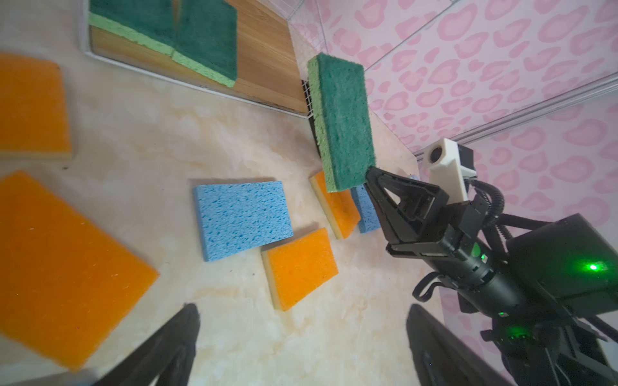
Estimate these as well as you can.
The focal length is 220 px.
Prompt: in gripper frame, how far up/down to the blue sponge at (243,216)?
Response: Down 5.0 cm

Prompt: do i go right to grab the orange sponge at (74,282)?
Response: No

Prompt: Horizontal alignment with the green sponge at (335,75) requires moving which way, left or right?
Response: Right

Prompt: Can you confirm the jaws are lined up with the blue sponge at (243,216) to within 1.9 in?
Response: No

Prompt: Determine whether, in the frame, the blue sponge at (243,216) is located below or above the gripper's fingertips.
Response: Above

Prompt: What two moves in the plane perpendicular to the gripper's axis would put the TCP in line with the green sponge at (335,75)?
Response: Right 3.5 cm; up 8.9 cm

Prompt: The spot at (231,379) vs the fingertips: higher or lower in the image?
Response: Lower

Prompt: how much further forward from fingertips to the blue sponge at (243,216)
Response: Around 15.6 cm

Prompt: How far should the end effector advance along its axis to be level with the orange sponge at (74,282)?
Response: Around 4.8 cm

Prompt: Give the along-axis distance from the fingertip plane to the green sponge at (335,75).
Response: Around 16.2 cm

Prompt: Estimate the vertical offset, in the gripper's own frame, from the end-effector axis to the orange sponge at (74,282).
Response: Down 3.1 cm

